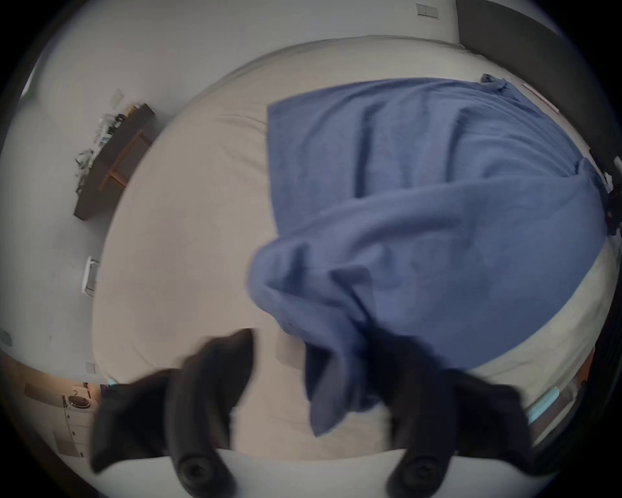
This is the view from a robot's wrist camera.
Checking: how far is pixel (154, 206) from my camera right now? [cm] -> About 26 centimeters
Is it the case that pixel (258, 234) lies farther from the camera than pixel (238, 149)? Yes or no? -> No
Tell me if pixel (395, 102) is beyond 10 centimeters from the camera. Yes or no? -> Yes
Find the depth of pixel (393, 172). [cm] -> About 18 centimeters
